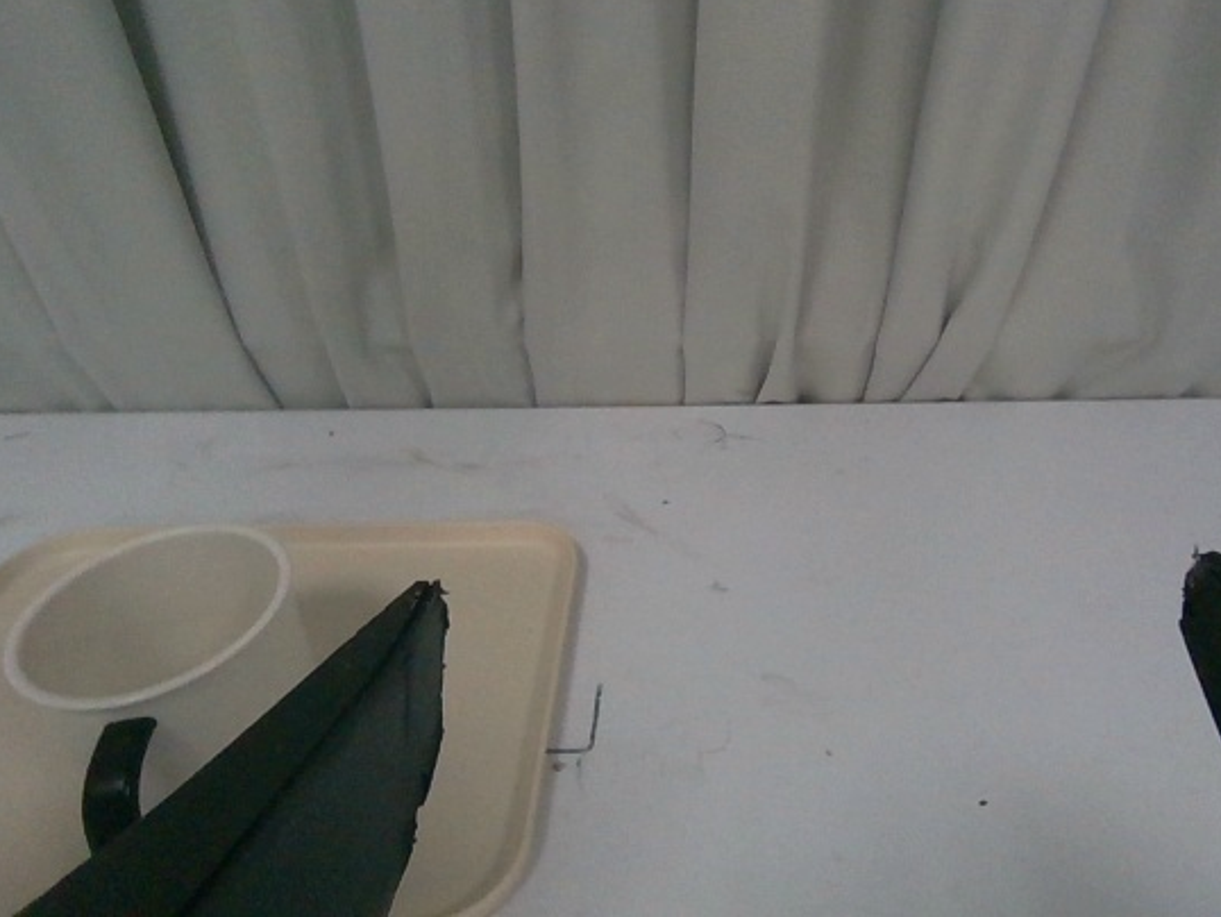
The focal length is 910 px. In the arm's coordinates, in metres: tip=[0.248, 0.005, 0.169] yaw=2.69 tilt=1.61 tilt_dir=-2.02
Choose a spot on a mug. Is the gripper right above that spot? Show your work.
Mug: at (144, 618)
Going straight down, the gripper lands: below the picture
Gap right in the picture ≈ -0.244 m
Gap up in the picture ≈ 0.202 m
Picture right, in the arm's axes = (cos(yaw), sin(yaw)) = (cos(2.69), sin(2.69)) = (-0.900, 0.436)
Picture up, in the arm's axes = (-sin(yaw), cos(yaw)) = (-0.436, -0.900)
Move = gap right × picture right + gap up × picture up = -0.244 × (-0.900, 0.436) + 0.202 × (-0.436, -0.900) = (0.132, -0.288) m
New position = tip + move = (0.248, 0.005) + (0.132, -0.288) = (0.380, -0.283) m
Distance to move = √(0.132² + (-0.288)²) = 0.317 m
Lined up (within 0.02 m)? 0.317 ≥ 0.02, so no
